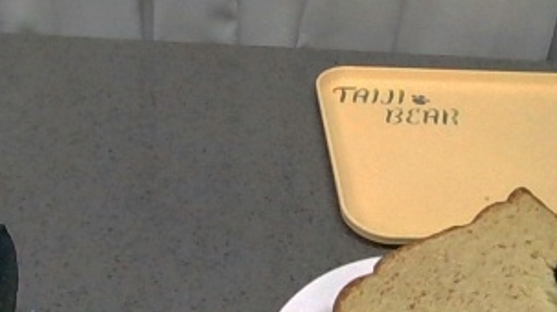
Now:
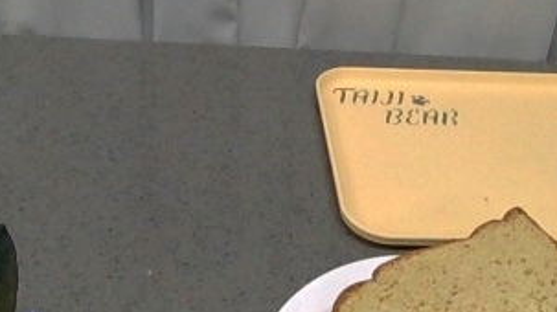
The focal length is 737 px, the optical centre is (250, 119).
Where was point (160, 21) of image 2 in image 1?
[160, 20]
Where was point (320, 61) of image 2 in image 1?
[320, 60]
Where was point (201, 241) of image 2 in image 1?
[201, 240]
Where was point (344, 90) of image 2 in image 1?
[344, 90]
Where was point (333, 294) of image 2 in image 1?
[334, 292]
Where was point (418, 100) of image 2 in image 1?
[418, 99]
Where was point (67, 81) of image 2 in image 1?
[66, 80]
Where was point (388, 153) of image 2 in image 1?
[389, 152]
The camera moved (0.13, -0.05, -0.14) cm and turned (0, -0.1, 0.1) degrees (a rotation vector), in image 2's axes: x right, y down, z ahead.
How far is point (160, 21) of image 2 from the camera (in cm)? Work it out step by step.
Same point in image 1: (160, 20)
Lens distortion: small
With the camera's turn undone = (160, 20) rotated by (0, 0.1, -0.1) degrees = (161, 20)
Shift in x = 161 − 160 = 1 px, too small to triangulate
Depth ≈ 72.1 cm
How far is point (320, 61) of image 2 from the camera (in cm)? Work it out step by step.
Same point in image 1: (320, 60)
Lens distortion: small
With the camera's turn undone = (320, 60) rotated by (0, 0.1, -0.1) degrees = (321, 60)
Shift in x = 321 − 320 = 1 px, too small to triangulate
Depth ≈ 72.9 cm
